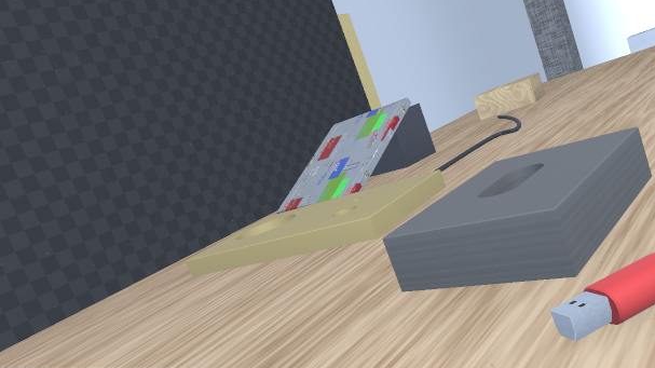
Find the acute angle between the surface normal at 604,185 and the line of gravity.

~90°

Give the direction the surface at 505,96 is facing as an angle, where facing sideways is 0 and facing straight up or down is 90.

~0°

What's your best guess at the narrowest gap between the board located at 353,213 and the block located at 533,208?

~7.5 cm

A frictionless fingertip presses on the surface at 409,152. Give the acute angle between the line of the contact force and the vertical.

~89°

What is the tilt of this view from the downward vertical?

~84°

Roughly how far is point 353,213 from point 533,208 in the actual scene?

~19.5 cm

